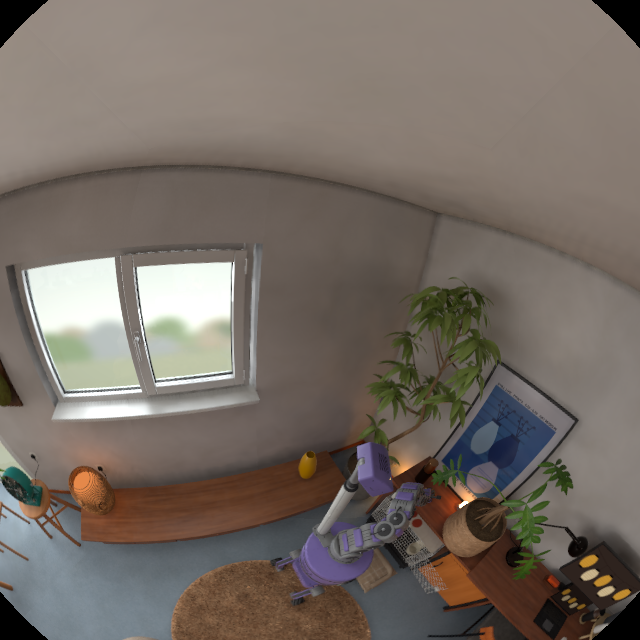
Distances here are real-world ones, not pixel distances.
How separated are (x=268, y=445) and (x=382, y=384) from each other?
1056mm

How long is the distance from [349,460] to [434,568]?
4.018 ft

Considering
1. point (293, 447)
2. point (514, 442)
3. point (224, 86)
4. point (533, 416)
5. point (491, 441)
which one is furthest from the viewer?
point (293, 447)

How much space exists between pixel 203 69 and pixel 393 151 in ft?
1.247

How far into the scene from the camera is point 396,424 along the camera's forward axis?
210.0 centimetres

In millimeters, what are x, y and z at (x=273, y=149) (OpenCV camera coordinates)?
(-121, -445, 549)

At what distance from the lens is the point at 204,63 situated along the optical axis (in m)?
0.131

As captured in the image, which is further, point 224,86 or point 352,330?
point 352,330

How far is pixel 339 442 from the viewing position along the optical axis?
234.1 centimetres

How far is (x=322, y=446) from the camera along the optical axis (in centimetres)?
223.2

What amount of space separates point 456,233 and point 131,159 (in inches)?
70.09

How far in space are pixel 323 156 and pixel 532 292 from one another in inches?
50.31

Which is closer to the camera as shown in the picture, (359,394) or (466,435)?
(466,435)

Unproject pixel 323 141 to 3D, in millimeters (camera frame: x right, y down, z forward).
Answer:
(7, -365, 429)

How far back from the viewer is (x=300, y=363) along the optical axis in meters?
1.600

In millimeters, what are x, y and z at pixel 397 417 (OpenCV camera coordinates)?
(697, 877, 2088)

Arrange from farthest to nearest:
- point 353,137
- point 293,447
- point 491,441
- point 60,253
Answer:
1. point 293,447
2. point 491,441
3. point 60,253
4. point 353,137

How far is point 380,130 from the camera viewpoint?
306 millimetres

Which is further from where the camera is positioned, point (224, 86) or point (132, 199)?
point (132, 199)

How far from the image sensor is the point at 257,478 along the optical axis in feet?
5.491

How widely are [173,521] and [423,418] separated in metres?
1.854

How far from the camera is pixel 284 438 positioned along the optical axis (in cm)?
190.5

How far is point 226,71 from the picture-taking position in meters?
0.154
